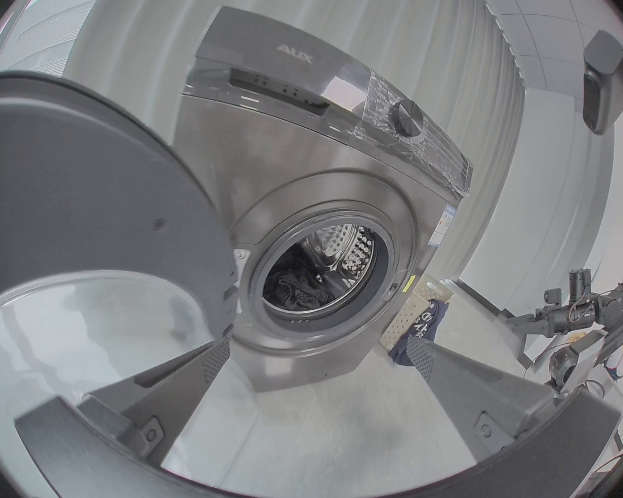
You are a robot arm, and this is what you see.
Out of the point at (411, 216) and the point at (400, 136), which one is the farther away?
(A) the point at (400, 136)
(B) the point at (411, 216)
(B)
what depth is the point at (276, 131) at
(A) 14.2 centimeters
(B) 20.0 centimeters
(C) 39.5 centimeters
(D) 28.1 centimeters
(B)
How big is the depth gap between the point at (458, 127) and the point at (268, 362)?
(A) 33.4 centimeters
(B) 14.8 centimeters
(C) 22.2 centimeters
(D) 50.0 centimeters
(D)
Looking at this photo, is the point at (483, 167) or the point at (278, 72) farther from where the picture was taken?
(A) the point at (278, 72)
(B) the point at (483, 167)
(B)
